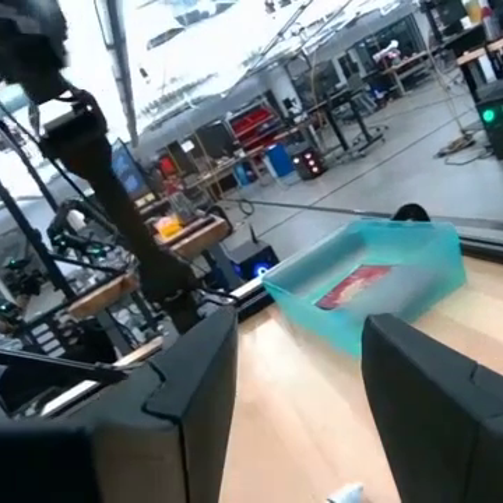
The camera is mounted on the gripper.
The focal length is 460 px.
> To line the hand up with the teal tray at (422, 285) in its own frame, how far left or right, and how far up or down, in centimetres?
16.8 cm right, then 16.0 cm down
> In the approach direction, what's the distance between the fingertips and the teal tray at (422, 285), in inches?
14.2 in
